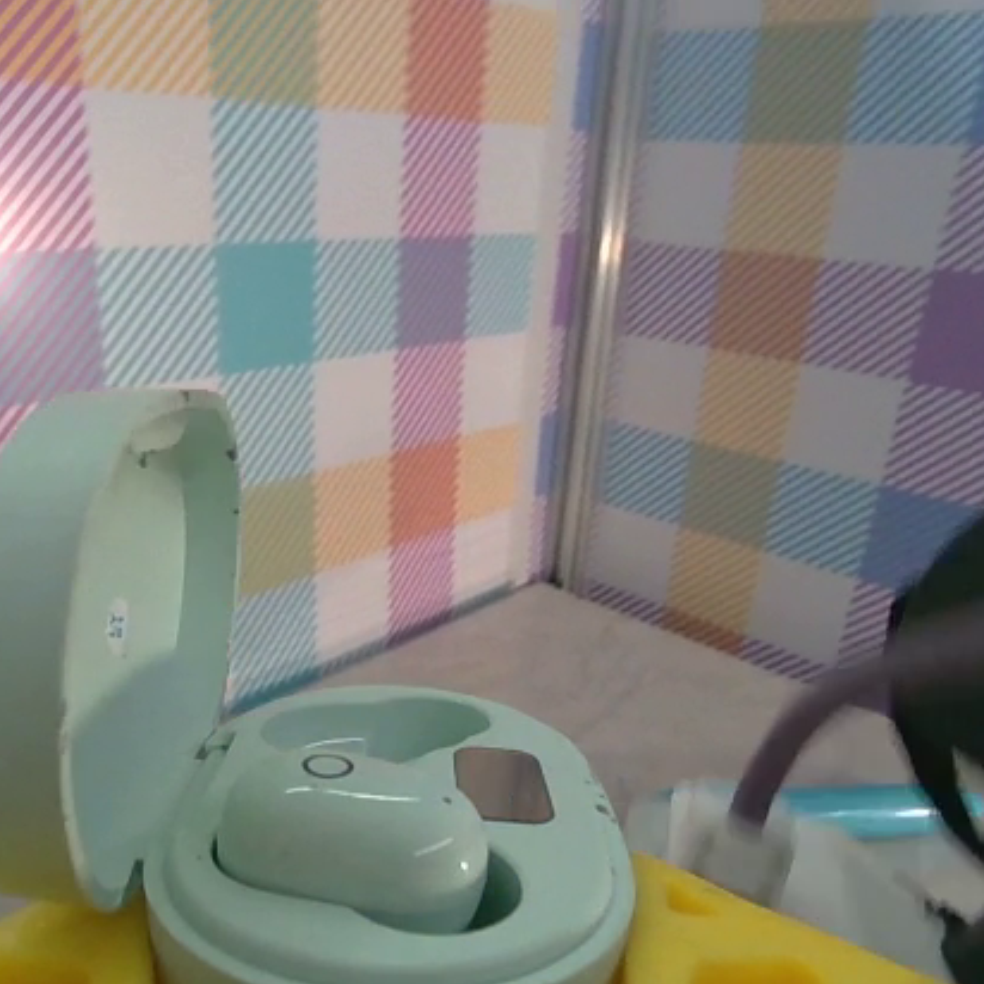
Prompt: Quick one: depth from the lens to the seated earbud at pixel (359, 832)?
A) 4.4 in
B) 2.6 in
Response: B) 2.6 in

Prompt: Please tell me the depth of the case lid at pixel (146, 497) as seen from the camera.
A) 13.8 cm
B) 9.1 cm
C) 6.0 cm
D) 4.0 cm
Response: B) 9.1 cm

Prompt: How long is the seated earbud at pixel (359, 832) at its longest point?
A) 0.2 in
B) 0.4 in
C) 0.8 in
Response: C) 0.8 in

